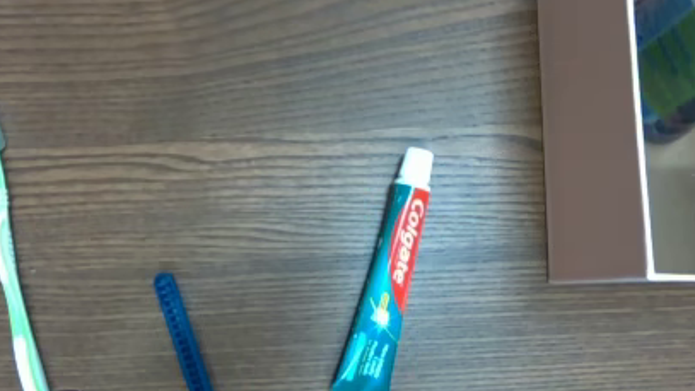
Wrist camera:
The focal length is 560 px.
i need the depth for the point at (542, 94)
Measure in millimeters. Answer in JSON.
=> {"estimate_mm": 339}
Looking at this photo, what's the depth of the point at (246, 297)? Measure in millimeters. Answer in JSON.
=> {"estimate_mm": 313}
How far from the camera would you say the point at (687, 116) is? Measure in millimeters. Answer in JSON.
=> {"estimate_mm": 296}
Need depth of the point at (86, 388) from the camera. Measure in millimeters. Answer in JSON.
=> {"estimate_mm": 301}
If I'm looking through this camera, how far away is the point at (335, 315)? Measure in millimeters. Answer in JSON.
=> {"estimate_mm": 313}
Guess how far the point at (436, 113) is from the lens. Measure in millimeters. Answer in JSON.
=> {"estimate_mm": 336}
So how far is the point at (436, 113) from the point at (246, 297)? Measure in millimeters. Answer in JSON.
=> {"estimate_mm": 156}
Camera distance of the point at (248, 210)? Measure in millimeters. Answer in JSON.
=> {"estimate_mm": 322}
